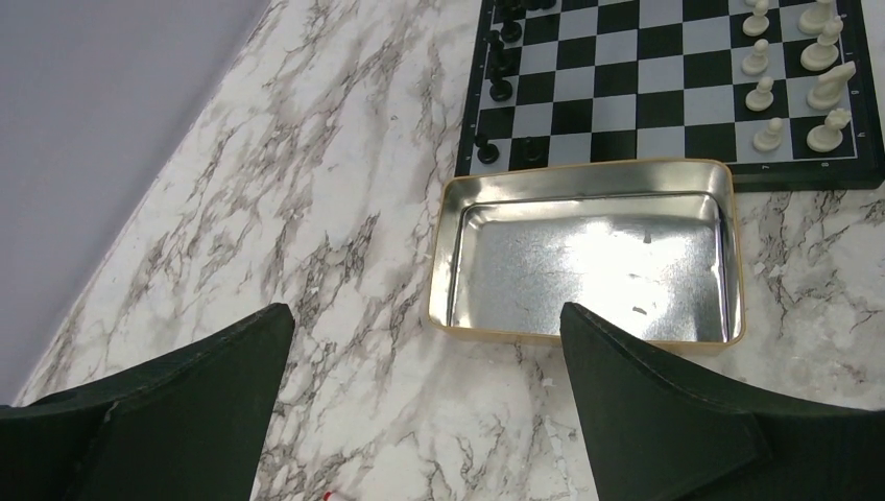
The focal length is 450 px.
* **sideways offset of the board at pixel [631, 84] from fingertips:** 15 cm right
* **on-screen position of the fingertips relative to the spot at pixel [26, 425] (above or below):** above
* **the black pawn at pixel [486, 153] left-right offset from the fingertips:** 4 cm right
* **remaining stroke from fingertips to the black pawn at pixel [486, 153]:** 22 cm
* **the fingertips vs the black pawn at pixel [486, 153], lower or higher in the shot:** lower
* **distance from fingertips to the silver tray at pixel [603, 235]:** 22 cm
